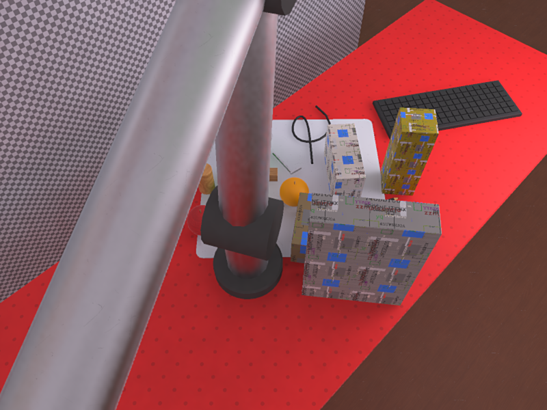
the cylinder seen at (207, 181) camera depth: 1.03 meters.
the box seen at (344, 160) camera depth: 1.00 meters.
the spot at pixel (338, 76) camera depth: 1.29 meters.
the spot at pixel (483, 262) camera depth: 1.75 meters.
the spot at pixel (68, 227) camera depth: 1.30 meters.
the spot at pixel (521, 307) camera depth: 1.65 meters.
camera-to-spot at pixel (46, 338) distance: 0.33 meters.
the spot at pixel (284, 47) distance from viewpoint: 1.52 meters.
